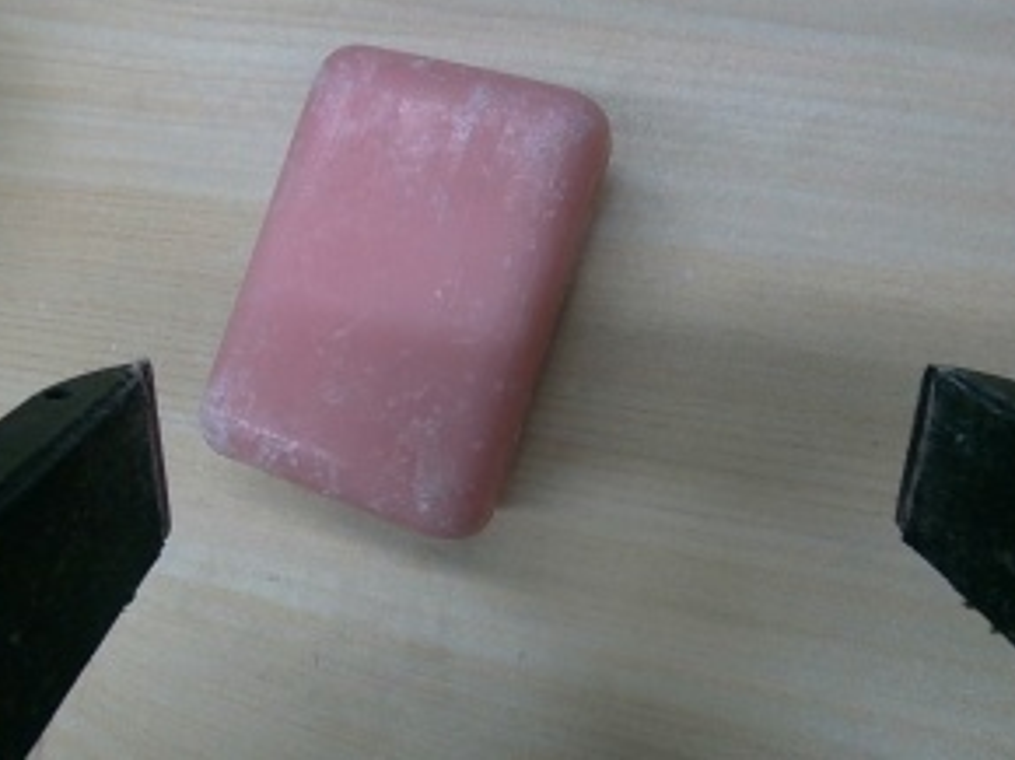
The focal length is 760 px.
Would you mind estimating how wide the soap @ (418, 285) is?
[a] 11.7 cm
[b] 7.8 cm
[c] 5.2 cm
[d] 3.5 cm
[c]
